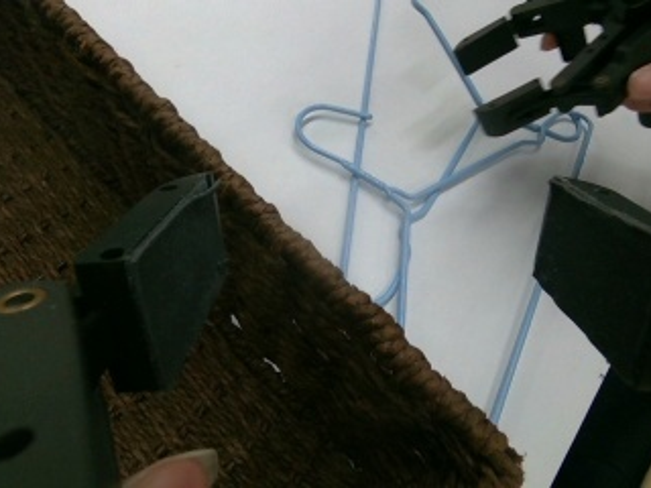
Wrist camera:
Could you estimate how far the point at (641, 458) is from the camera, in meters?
0.24 meters

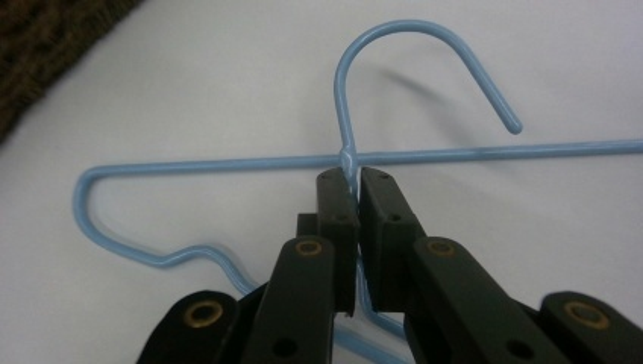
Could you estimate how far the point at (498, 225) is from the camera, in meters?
0.12 meters

